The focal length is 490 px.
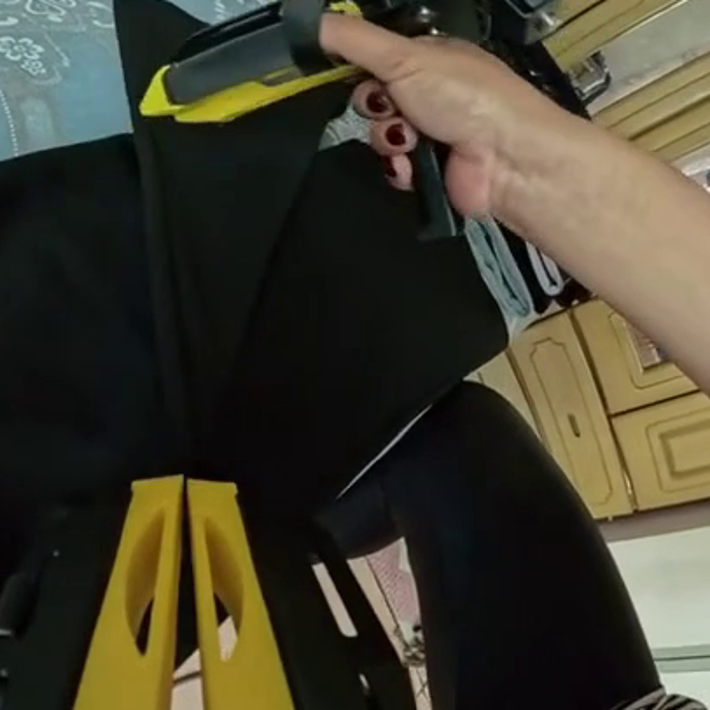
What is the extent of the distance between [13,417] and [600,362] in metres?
2.15

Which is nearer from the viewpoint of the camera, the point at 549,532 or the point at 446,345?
the point at 549,532

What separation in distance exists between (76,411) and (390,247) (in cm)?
40.6

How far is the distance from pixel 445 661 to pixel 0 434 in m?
0.42

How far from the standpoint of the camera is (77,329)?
24.6 cm

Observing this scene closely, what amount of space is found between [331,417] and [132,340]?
168mm

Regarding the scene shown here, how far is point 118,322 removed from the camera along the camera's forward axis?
0.27 m

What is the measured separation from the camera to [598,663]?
0.35m

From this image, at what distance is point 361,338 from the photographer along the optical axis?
44.9cm

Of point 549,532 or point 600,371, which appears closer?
point 549,532

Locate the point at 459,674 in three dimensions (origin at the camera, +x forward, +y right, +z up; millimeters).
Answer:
(390, 114, -273)

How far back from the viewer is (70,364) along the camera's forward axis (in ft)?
0.77

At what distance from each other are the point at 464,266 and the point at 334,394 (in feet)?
1.27

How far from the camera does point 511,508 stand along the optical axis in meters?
0.47

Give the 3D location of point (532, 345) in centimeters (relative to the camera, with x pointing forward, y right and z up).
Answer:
(206.7, 73.4, 6.7)

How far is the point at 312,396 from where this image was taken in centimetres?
37.2

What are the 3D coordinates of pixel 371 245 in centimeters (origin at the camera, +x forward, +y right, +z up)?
(53.2, 2.1, 11.4)

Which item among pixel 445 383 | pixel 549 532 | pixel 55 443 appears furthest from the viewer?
pixel 445 383

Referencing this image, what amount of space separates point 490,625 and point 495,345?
385mm

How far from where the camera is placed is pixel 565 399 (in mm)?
2111

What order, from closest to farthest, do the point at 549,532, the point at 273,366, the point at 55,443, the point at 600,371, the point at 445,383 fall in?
the point at 55,443
the point at 273,366
the point at 549,532
the point at 445,383
the point at 600,371

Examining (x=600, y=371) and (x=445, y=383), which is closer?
(x=445, y=383)

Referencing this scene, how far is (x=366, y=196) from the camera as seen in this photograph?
564 millimetres
